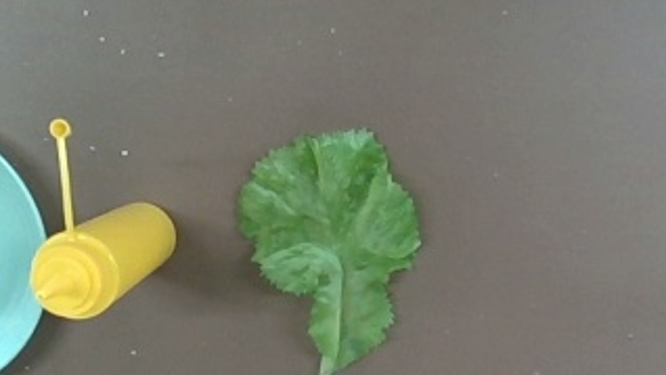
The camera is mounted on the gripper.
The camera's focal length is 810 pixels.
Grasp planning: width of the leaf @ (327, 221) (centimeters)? 10.9 cm or so.
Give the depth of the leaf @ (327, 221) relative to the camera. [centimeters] The leaf @ (327, 221) sits about 54.9 cm away.
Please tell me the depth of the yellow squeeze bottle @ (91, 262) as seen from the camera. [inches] Around 16.5 in.
